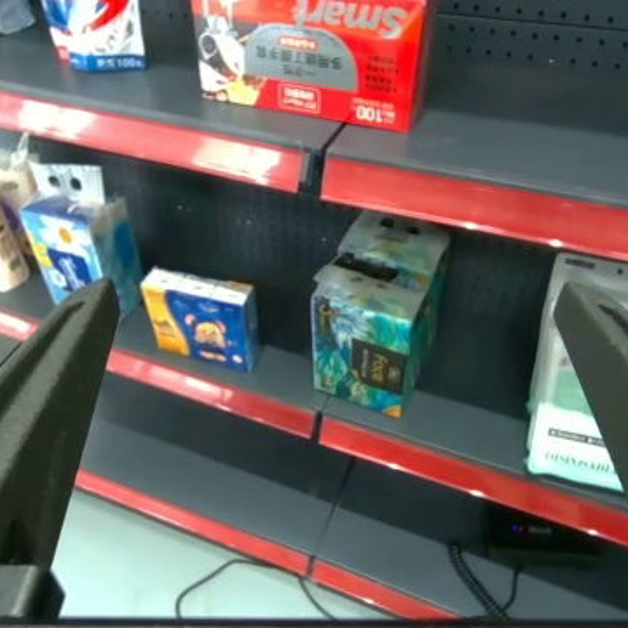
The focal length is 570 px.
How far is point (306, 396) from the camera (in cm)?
81.9
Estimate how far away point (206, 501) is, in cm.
107.5
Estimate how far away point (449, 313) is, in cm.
91.9
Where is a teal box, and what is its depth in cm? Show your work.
Position in the image: (79, 232)
Edges: (40, 268), (134, 244)
Span in the image = √((134 - 40)² + (268 - 244)²) = 97 px
True span ≈ 15.0 cm
Distance = focal length · true span / span in the image = 570 · 15.0 / 97 = 88.1 cm
